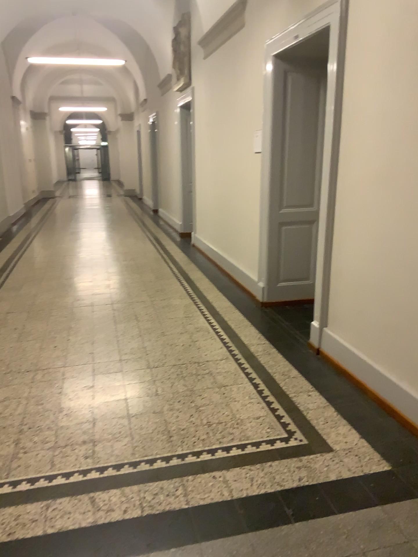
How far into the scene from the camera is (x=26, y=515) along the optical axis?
77.2 inches

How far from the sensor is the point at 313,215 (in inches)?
183

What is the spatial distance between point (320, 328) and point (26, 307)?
2.90 m

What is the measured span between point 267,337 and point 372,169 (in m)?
1.64

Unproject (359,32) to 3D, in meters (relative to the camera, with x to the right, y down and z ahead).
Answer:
(0.94, -1.49, 2.87)

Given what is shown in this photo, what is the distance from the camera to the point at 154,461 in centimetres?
231

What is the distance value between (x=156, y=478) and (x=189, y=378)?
1.03 m

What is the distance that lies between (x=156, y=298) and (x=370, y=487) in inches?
121

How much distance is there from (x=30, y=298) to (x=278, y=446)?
3398mm

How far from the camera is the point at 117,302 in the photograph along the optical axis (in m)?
4.70

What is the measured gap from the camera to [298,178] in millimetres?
4465

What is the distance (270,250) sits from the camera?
451cm

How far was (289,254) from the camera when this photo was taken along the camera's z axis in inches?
182

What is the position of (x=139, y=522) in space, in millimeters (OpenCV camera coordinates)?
(-286, 1041, 1919)

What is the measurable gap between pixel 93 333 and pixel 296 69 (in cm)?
297

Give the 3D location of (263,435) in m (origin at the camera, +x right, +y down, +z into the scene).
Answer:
(0.30, 0.89, 2.51)

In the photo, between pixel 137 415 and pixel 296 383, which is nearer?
pixel 137 415

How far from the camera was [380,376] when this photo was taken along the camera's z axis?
281 centimetres

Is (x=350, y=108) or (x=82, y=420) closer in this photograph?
(x=82, y=420)

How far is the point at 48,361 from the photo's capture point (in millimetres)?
3441

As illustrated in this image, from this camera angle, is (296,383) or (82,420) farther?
(296,383)

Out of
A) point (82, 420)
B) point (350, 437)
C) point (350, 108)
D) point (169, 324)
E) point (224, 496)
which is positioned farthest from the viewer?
point (169, 324)

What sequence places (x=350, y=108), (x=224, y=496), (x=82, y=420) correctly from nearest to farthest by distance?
1. (x=224, y=496)
2. (x=82, y=420)
3. (x=350, y=108)
